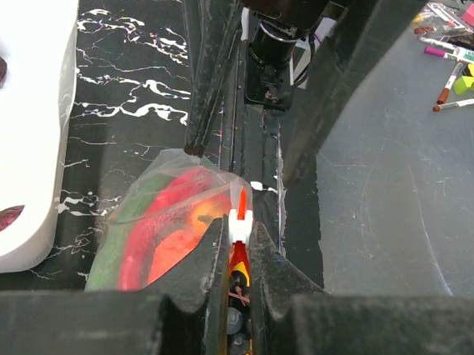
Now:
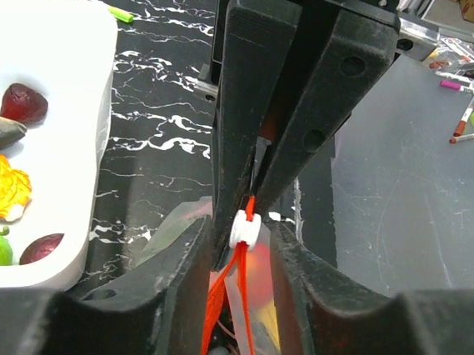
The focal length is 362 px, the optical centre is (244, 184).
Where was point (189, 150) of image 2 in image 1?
[165, 117]
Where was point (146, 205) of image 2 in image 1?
[120, 175]
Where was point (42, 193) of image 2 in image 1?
[4, 163]
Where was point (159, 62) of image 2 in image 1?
[131, 21]
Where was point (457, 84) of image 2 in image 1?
[442, 51]
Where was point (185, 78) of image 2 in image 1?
[159, 40]
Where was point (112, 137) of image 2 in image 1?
[80, 103]
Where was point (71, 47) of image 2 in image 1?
[29, 0]
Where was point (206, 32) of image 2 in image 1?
out of view
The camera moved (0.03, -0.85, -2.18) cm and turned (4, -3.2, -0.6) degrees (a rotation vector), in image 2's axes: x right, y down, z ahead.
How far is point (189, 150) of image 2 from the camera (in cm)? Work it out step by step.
Same point in image 1: (165, 117)
Lens distortion: small
Without the rotation = (165, 117) rotated by (-4, 3.2, 0.6) degrees = (187, 143)
Shift in y = 143 − 150 = -7 px, too small to triangulate
Depth ≈ 50.6 cm
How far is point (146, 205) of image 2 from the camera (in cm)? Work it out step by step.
Same point in image 1: (120, 175)
Lens distortion: small
Without the rotation = (120, 175) rotated by (-4, 3.2, 0.6) degrees = (142, 199)
Shift in y = 199 − 205 = -6 px, too small to triangulate
Depth ≈ 45.0 cm
